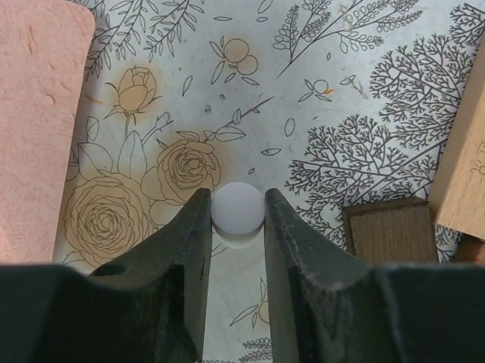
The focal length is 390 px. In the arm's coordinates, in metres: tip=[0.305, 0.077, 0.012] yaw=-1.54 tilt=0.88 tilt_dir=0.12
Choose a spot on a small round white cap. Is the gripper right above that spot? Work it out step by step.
Small round white cap: at (237, 208)
Spot straight below the gripper: (238, 198)
Gap right in the picture ≈ 0.001 m
Gap up in the picture ≈ -0.002 m
Picture right, in the arm's axes = (cos(yaw), sin(yaw)) = (cos(-1.54), sin(-1.54)) = (0.031, -1.000)
Picture up, in the arm's axes = (-sin(yaw), cos(yaw)) = (1.000, 0.031)
Move = gap right × picture right + gap up × picture up = 0.001 × (0.031, -1.000) + (-0.002) × (1.000, 0.031) = (-0.002, -0.001) m
Target = tip + move = (0.305, 0.077) + (-0.002, -0.001) = (0.303, 0.076) m
Length of the move = √((-0.002)² + (-0.001)²) = 0.002 m
Lined up (within 0.02 m)? 0.002 < 0.02, so yes
